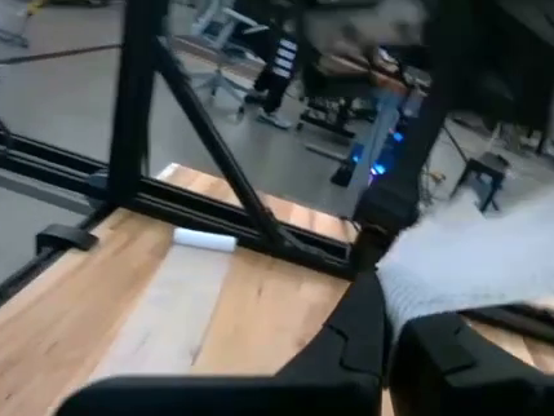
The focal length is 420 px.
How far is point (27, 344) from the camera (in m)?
0.361
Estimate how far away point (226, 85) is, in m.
2.869
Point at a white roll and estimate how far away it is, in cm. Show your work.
Pixel: (189, 238)
Edge pixels: (173, 235), (236, 245)
Apparent size = sqrt((236 - 173)^2 + (245 - 235)^2) = 64 px
Real size: about 8.2 cm
Depth = focal length * real size / apparent size = 420 * 8.2 / 64 = 53.8 cm
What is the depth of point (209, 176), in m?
0.739
